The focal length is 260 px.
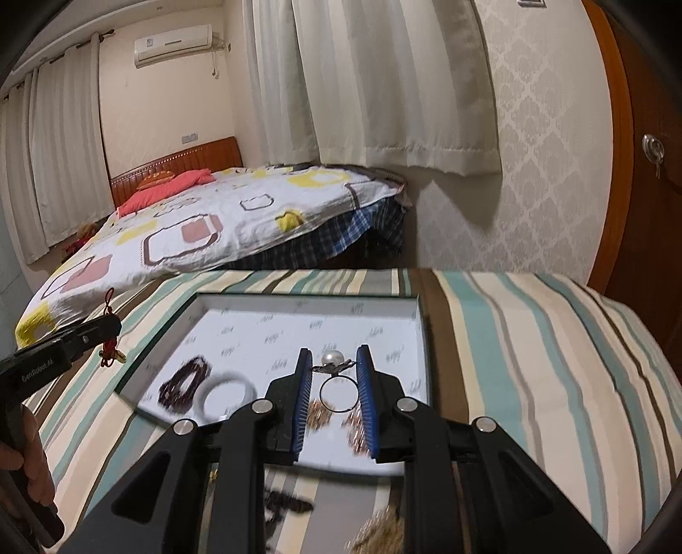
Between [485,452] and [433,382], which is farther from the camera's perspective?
[433,382]

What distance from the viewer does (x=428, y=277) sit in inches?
16.14

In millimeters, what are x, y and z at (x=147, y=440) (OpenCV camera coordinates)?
(-199, 159, 194)

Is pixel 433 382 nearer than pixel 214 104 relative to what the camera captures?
Yes

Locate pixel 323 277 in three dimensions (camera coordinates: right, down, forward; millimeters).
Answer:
(-16, -26, 461)

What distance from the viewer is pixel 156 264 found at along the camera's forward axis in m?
0.578

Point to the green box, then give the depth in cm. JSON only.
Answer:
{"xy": [423, 341], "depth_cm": 25.1}

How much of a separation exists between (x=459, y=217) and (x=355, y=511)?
85.9 centimetres

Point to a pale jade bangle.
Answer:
(228, 394)

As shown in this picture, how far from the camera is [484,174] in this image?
24.68 inches

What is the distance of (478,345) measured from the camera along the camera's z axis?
261 mm

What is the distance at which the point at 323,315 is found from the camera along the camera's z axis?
1.126ft

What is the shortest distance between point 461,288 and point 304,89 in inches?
48.10

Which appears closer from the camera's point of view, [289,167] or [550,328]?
[550,328]

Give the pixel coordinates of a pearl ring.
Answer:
[337,384]

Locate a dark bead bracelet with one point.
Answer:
[184,382]

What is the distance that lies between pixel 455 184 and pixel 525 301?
0.567 m

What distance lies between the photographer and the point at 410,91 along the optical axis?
62.0 centimetres

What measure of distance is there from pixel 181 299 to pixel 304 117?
1.115m

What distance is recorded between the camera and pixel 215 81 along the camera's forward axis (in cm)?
185.6

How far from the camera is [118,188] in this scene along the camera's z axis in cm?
174.1
